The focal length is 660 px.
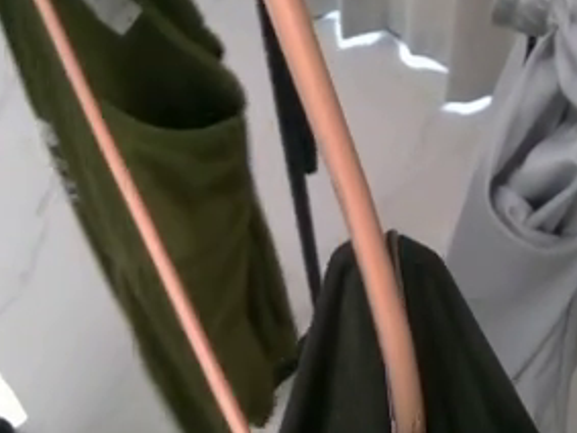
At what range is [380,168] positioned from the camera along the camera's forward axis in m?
1.549

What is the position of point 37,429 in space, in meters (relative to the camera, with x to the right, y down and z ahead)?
(-0.473, 0.402, 1.226)

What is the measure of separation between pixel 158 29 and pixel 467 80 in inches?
53.52

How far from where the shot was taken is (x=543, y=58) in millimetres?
292

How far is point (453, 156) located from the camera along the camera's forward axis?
154.7 centimetres

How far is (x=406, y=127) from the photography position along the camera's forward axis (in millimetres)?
1626

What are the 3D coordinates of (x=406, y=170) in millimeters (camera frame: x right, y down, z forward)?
(277, -107, 1539)

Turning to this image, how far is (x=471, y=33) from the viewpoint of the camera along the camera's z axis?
4.852 feet

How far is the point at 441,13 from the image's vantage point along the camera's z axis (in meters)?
1.612

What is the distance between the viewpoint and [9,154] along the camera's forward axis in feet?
5.644

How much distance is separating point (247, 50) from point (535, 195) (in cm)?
165.4

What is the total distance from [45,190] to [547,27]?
1.501 meters

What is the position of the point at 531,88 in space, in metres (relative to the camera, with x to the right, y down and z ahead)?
(0.110, -0.058, 0.296)

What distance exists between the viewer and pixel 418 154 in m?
1.567

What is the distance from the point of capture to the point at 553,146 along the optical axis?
0.287 metres
